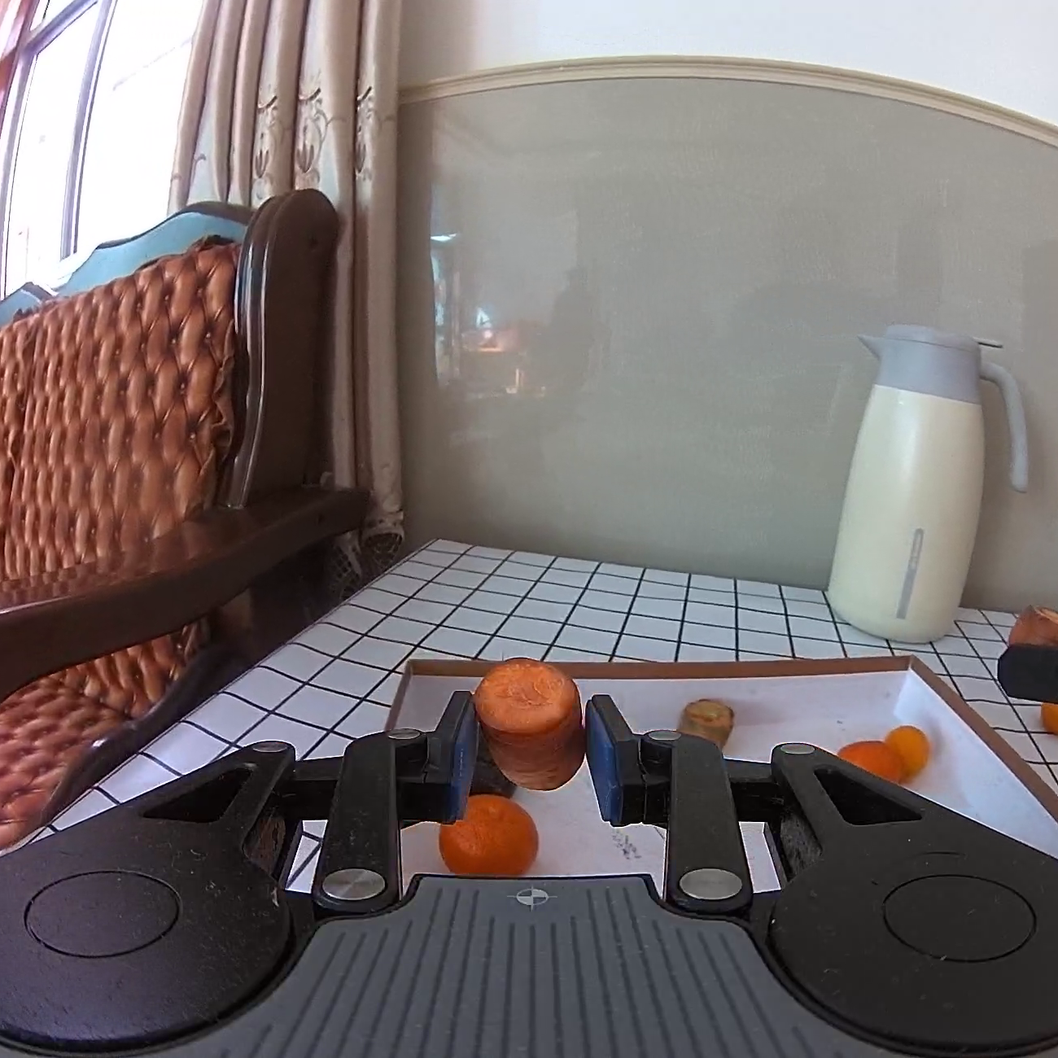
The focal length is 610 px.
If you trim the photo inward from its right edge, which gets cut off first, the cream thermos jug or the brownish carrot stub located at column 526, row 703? The cream thermos jug
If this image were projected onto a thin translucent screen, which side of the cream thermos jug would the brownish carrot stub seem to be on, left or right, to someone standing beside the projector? Left
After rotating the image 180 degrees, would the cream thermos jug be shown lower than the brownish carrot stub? Yes
